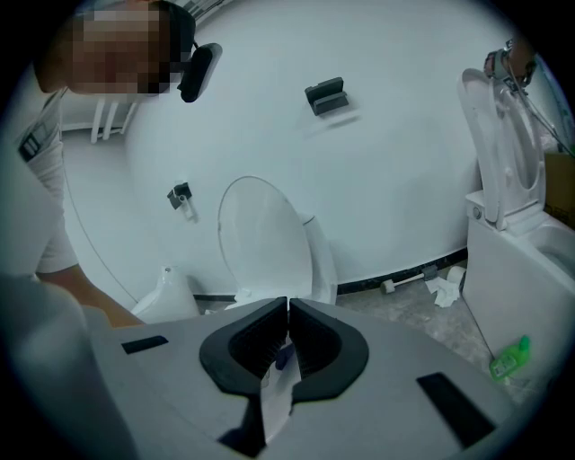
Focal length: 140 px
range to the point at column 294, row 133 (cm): 56.3
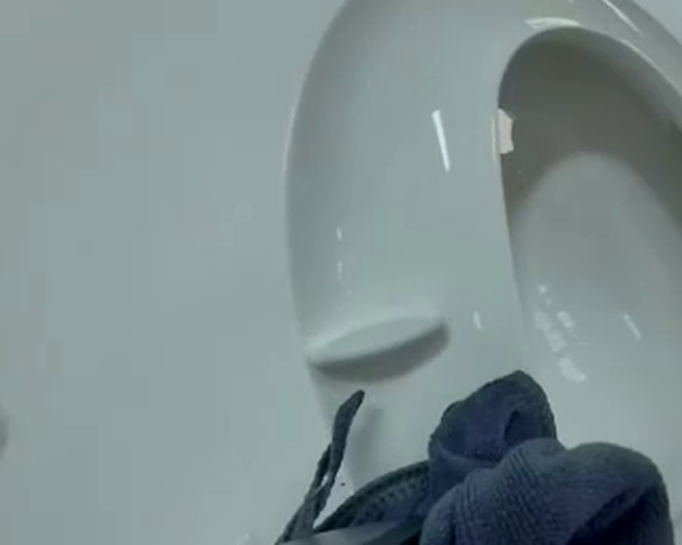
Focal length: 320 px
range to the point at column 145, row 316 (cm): 39.0
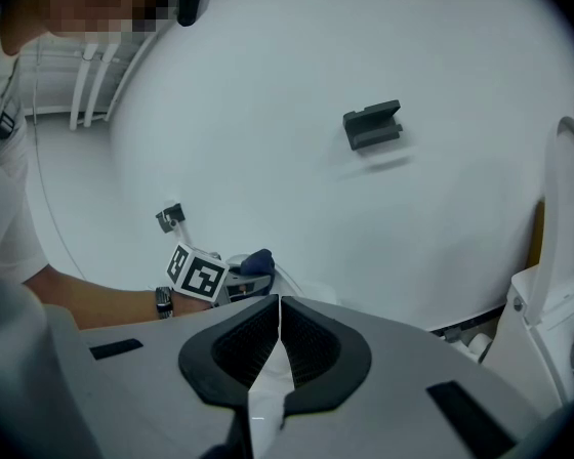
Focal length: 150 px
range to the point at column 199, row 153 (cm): 65.2
